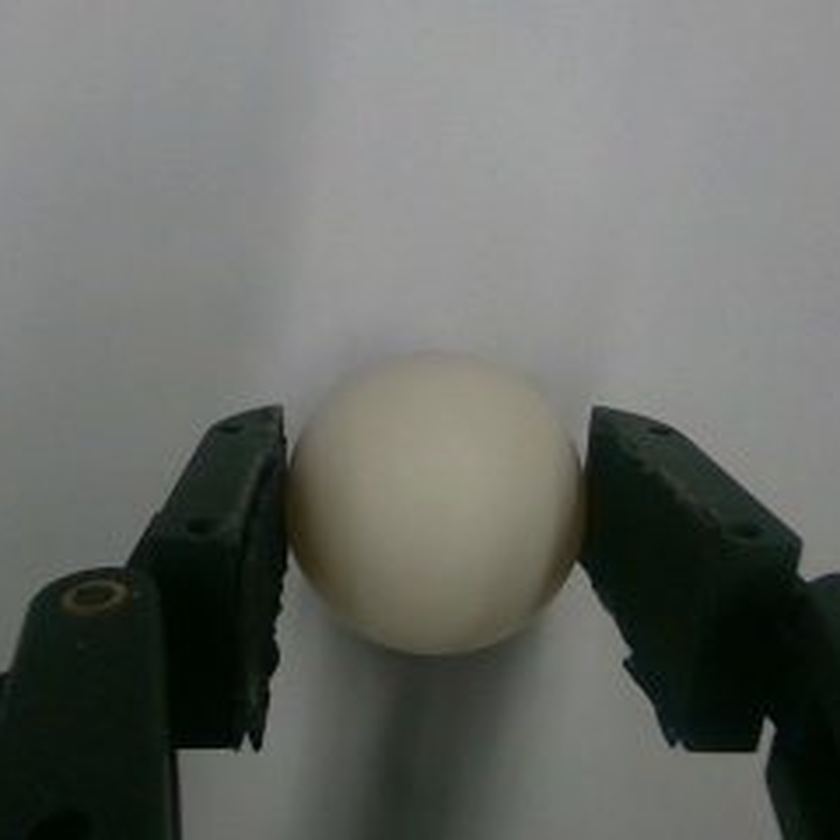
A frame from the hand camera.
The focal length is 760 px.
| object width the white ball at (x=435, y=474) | 3.4 centimetres |
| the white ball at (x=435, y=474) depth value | 8.2 centimetres |
